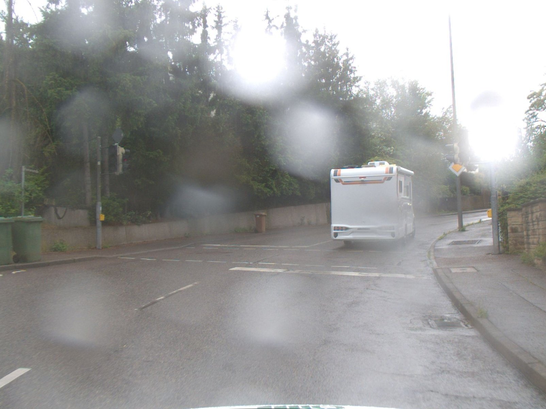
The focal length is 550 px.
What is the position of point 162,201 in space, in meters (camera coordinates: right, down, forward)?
(-4.43, -0.09, 22.20)

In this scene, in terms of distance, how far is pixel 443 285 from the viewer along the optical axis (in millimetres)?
10771

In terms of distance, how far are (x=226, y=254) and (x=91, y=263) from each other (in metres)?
4.00

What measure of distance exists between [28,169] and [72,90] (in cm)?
379

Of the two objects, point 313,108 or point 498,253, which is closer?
point 498,253

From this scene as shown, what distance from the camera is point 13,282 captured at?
34.5 feet

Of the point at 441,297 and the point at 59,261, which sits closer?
the point at 441,297

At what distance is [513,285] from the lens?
370 inches

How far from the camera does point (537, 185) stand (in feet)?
47.2

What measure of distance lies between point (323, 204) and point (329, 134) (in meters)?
4.99

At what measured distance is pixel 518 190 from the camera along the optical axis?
48.5 feet

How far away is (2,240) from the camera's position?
12.7m

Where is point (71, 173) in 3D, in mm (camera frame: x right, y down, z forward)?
(-7356, -1061, 20087)

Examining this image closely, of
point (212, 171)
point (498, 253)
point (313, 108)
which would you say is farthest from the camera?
point (313, 108)

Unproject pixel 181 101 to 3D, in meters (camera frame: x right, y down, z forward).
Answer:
(-3.58, -3.86, 21.55)

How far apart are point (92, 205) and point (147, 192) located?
3.02 metres

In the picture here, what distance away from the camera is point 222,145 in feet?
76.2

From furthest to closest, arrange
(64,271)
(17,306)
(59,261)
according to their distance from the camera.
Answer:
1. (59,261)
2. (64,271)
3. (17,306)

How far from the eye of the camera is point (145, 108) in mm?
17982

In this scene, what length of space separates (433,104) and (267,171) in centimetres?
2687

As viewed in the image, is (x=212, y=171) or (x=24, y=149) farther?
(x=212, y=171)

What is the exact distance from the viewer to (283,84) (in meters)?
32.8

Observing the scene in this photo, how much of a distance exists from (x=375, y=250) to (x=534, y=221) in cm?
649
